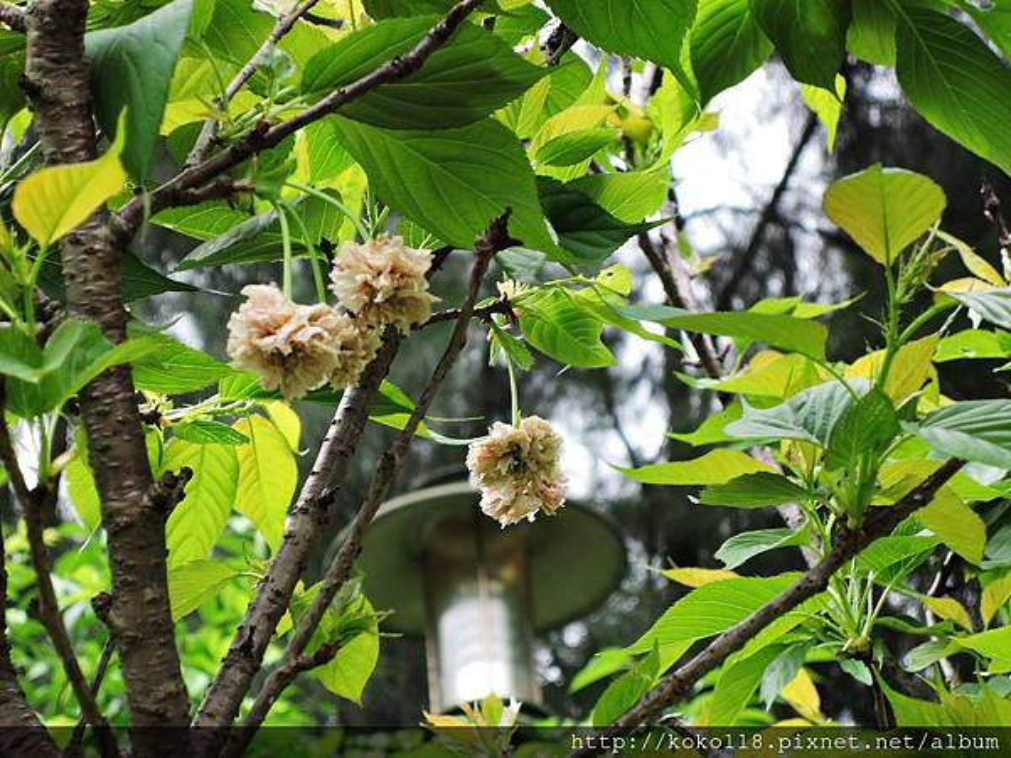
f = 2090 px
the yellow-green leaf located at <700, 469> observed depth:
45.5 inches
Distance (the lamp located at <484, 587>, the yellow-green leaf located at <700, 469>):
73.5 inches
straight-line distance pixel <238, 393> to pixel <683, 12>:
12.3 inches
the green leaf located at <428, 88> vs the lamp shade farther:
The lamp shade
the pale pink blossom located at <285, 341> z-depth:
36.1 inches
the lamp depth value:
118.1 inches
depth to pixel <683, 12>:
41.0 inches
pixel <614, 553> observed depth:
120.1 inches
